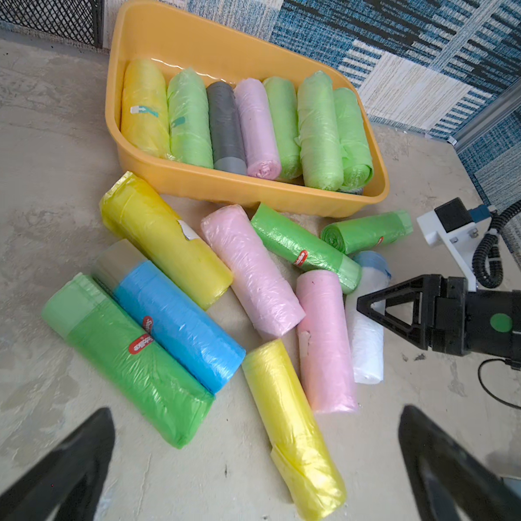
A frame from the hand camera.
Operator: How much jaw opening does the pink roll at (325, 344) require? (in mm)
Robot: Roughly 51 millimeters.
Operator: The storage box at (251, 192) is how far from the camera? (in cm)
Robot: Roughly 31.5 centimeters from the viewpoint.
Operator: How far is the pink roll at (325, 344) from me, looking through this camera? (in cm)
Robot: 29.0 centimeters.
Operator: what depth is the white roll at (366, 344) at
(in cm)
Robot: Approximately 32.1 centimeters.
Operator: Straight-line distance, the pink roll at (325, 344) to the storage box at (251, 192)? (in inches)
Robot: I'd say 6.5 inches.
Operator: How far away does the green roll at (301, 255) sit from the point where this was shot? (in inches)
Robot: Looks like 13.1 inches.
